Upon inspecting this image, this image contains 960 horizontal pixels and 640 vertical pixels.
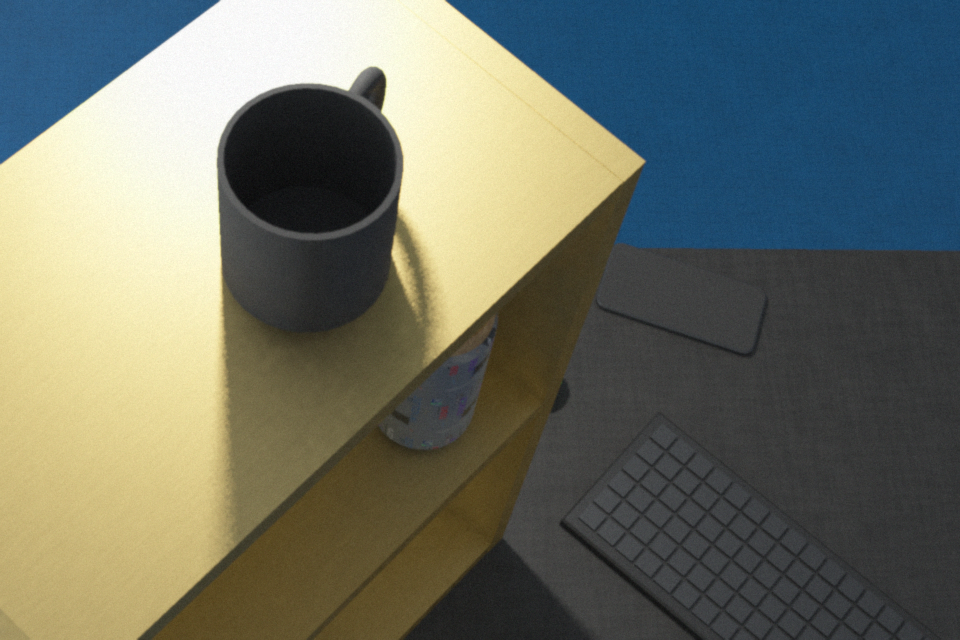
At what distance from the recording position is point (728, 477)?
4.323 ft

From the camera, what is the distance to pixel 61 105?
250.2 centimetres

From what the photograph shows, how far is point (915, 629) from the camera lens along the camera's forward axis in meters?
1.28

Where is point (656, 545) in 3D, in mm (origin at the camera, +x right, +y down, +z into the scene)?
(139, 178, 1283)

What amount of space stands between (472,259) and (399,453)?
10.41 inches

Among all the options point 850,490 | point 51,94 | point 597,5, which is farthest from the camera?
point 597,5

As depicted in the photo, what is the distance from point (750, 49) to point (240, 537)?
7.097 ft

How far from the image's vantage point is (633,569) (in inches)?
50.17

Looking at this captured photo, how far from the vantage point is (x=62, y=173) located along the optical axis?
0.77 m

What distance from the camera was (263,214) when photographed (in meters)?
0.77

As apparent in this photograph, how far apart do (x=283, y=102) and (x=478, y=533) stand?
62.4 centimetres

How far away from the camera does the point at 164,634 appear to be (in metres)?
0.94

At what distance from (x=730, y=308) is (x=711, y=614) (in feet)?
0.92

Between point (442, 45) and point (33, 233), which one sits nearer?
point (33, 233)

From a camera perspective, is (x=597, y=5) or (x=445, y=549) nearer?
(x=445, y=549)

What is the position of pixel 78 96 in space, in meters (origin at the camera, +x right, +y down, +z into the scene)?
(-0.621, -0.346, 2.513)

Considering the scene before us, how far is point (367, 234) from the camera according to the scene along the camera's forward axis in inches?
26.91
